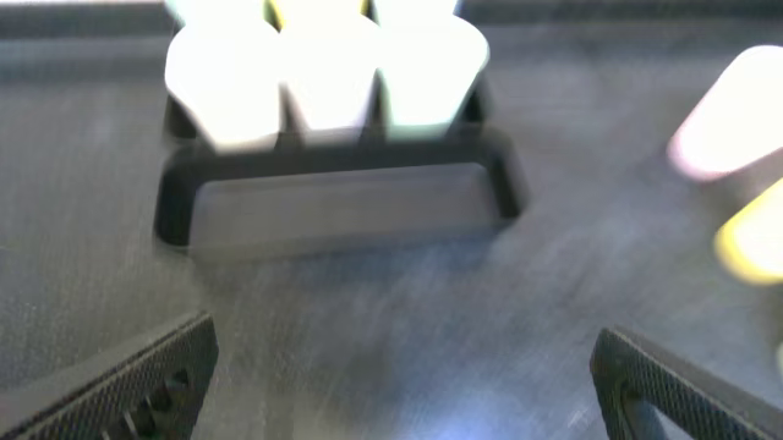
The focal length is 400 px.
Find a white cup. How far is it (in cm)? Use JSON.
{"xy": [222, 60], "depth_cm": 29.8}
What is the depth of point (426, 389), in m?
0.265
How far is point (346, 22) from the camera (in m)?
0.319
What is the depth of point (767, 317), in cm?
30.7
